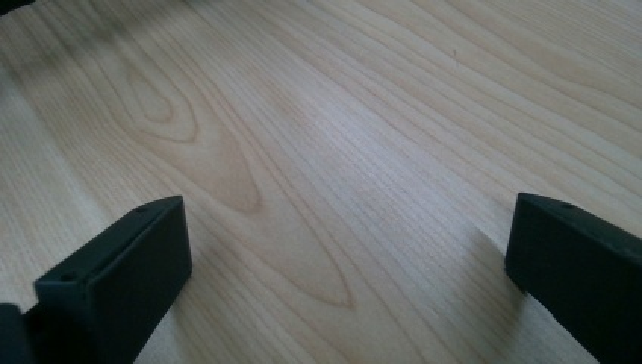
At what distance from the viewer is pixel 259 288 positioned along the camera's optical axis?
4.27 inches

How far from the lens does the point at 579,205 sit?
0.121 m

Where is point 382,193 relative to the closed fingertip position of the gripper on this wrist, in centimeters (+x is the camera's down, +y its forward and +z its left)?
(-0.2, 1.1, -1.4)

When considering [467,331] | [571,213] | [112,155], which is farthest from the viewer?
[112,155]

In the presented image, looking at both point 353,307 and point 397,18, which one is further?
point 397,18

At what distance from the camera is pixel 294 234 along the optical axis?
0.117 meters

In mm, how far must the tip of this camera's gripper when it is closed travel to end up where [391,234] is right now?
21

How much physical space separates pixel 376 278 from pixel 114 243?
0.253 feet

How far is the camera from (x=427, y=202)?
12.1cm

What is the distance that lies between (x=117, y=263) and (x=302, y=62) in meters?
0.121

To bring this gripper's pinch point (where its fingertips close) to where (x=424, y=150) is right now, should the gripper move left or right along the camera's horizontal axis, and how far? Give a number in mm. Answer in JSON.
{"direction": "right", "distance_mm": 33}

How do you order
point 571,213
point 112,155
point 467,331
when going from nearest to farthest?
point 571,213, point 467,331, point 112,155

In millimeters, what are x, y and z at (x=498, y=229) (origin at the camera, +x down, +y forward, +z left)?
(17, 117, -64)

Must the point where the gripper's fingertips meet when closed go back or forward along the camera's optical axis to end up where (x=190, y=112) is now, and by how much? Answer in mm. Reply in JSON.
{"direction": "forward", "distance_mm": 30}

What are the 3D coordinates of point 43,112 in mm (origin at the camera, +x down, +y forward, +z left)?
(-30, 145, 123)

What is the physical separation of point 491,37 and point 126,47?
0.591 ft

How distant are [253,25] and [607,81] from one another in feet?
0.552

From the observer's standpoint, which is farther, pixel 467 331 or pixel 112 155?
pixel 112 155

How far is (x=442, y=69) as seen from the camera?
15.2 cm

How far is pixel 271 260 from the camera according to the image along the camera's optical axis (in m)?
0.113

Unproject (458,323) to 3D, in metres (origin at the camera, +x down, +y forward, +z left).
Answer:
(0.045, 0.103, -0.043)

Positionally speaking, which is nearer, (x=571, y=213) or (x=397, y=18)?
(x=571, y=213)

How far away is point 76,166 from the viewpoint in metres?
0.132

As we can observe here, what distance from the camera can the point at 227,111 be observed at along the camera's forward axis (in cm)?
14.2

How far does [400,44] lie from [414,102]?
1.44 inches

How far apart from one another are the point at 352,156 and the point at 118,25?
14.3cm

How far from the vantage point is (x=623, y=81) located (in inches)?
5.80
